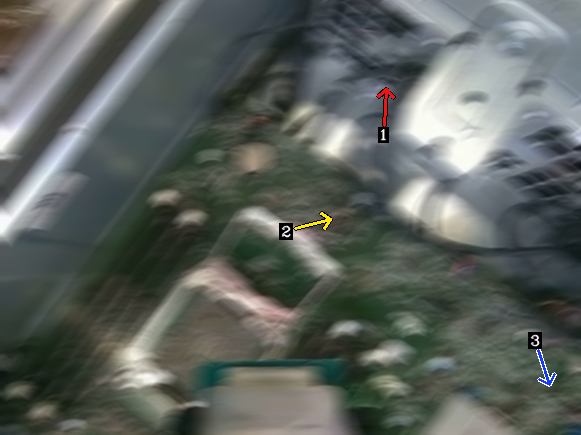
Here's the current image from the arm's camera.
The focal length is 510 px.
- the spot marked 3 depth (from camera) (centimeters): 32.8
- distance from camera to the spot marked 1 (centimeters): 34.4
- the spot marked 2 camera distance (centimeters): 31.5
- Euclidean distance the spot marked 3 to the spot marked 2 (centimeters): 17.3
